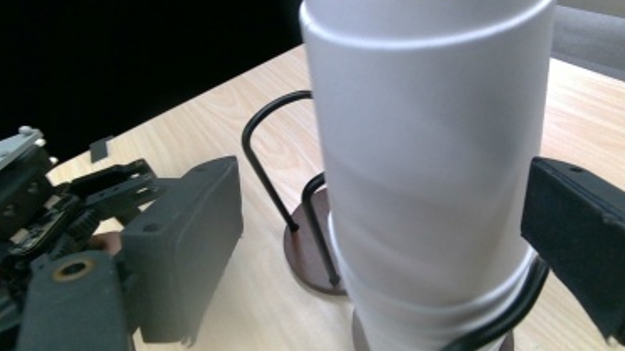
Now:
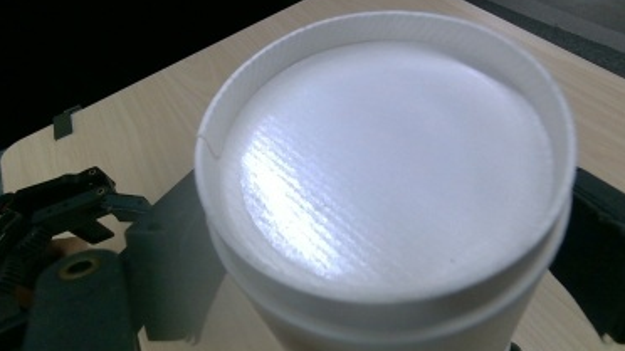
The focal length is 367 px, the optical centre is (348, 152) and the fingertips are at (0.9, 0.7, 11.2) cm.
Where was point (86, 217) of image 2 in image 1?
[133, 202]
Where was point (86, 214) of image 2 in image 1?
[133, 198]
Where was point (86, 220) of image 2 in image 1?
[132, 206]
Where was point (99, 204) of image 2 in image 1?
[147, 185]
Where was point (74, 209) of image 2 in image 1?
[124, 192]
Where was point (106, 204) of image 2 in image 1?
[153, 184]
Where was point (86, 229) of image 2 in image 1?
[130, 217]
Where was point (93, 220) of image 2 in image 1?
[136, 207]
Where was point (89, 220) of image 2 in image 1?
[135, 207]
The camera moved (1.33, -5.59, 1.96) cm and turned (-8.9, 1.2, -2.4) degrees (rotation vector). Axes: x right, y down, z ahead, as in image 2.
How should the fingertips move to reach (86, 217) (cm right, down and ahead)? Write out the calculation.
In image 1: (133, 202)
Lens distortion: small
With the camera's turn undone = (133, 202) rotated by (8.9, -1.2, 2.4) degrees = (123, 136)
Parallax in y = 136 - 217 = -81 px
Pixels from centre = 136 - 152 = -16 px
Depth = (focal length * move down - pixels from centre * move ahead) / parallax = (367 * (-5.59) - (-16) * 1.96) / (-81) = (-2051.53 - (-31.36)) / (-81) = -2020.17 / (-81) = 24.9 cm
Right of the camera ~ -18.0 cm
Down from the camera ~ 4.5 cm
From the fingertips = (right, down, depth) - fingertips = (-18.0, 4.5, 24.9) - (0.9, 0.7, 11.2) = (-18.9, 3.8, 13.7) cm
Between the fingers? no
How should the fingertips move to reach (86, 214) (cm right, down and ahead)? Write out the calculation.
In image 1: (133, 198)
Lens distortion: small
With the camera's turn undone = (133, 198) rotated by (8.9, -1.2, 2.4) degrees = (123, 132)
Parallax in y = 132 - 214 = -82 px
Pixels from centre = 132 - 152 = -20 px
Depth = (focal length * move down - pixels from centre * move ahead) / parallax = (367 * (-5.59) - (-20) * 1.96) / (-82) = (-2051.53 - (-39.2)) / (-82) = -2012.33 / (-82) = 24.5 cm
Right of the camera ~ -17.7 cm
Down from the camera ~ 4.2 cm
From the fingertips = (right, down, depth) - fingertips = (-17.7, 4.2, 24.5) - (0.9, 0.7, 11.2) = (-18.6, 3.5, 13.3) cm
Between the fingers? no
